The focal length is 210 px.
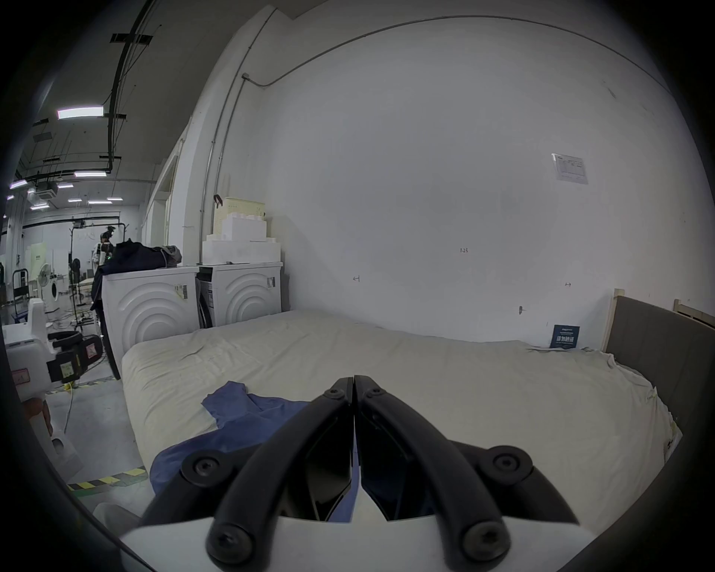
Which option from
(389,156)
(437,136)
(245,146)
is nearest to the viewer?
(437,136)

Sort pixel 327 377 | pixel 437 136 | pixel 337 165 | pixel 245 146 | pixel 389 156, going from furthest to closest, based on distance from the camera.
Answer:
pixel 245 146 > pixel 337 165 > pixel 389 156 > pixel 437 136 > pixel 327 377

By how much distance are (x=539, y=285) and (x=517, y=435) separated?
2.731 feet

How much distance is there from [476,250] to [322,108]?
5.379 feet

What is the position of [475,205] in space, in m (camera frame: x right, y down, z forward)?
(0.622, -0.429, 0.954)

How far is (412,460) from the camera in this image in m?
0.05

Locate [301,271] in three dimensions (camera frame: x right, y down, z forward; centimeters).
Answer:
(-43.8, -12.0, 160.4)

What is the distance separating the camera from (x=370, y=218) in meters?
1.27

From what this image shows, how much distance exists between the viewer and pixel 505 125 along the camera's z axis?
0.77 meters

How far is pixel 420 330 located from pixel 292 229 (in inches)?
47.99

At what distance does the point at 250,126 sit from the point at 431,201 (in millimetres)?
2267

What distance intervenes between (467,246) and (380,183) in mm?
646

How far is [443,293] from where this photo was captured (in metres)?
1.09

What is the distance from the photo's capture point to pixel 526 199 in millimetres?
810

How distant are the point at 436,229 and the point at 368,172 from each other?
0.57m

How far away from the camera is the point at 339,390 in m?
0.09

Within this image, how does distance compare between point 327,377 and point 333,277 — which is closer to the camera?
point 327,377

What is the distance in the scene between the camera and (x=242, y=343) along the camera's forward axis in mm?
827

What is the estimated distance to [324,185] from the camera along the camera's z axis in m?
1.42

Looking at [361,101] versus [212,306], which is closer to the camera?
[212,306]

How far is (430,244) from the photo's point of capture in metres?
1.11

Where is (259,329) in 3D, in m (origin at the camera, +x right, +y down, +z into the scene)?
(-0.519, 0.224, 1.021)
